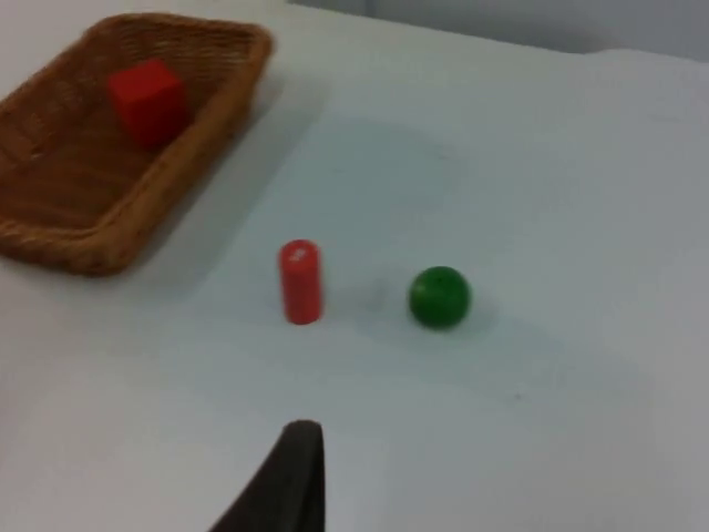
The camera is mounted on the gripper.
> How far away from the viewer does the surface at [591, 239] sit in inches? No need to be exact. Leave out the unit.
21
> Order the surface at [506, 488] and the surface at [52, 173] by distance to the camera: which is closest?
surface at [506, 488]
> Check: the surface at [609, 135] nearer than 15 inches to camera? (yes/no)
no
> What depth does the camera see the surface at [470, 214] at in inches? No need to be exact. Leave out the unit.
22
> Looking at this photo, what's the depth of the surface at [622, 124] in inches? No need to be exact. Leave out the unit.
24
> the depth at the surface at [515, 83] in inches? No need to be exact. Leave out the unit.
26
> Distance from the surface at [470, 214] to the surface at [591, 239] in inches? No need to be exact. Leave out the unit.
4
